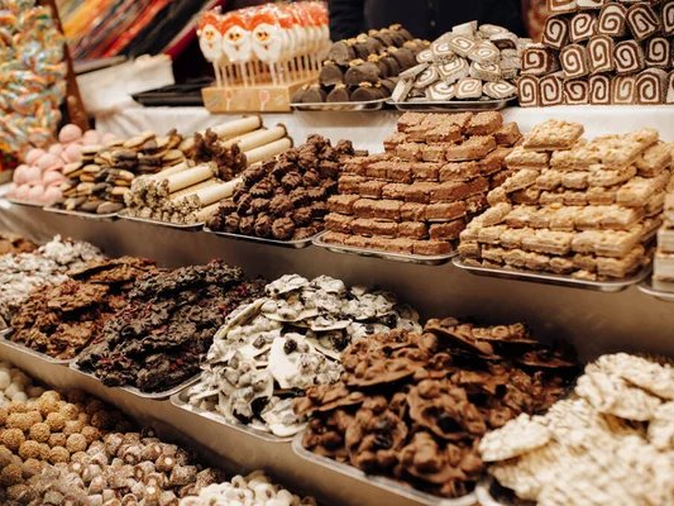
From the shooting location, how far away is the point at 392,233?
2504 millimetres

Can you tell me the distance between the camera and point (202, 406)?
7.74 ft

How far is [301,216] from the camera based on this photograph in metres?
2.78

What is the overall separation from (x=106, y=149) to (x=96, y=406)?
1.68 m

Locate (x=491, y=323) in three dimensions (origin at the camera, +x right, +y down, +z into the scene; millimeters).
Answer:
(608, 277, 2528)

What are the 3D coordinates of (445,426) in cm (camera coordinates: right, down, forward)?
(31, 49, 180)

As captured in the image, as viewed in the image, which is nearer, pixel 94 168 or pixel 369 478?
pixel 369 478

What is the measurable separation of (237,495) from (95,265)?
159cm

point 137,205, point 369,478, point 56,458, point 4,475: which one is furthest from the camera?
point 137,205

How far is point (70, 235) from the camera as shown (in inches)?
166

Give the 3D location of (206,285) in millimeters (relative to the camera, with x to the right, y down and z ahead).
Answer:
(-576, 142, 2824)

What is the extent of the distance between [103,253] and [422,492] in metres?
2.87

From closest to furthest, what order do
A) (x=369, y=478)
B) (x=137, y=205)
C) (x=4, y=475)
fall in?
(x=369, y=478), (x=4, y=475), (x=137, y=205)

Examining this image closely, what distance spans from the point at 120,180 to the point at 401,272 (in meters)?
1.85

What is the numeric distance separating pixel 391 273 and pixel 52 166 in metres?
2.64

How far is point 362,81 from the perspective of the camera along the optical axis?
10.7 ft

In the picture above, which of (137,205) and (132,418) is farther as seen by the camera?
(137,205)

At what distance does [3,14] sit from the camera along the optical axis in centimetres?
397

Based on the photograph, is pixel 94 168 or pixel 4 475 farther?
pixel 94 168

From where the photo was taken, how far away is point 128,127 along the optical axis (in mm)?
4568

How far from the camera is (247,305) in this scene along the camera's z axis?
8.76 feet

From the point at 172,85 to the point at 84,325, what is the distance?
7.51 feet

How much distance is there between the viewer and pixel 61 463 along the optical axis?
2.70 meters
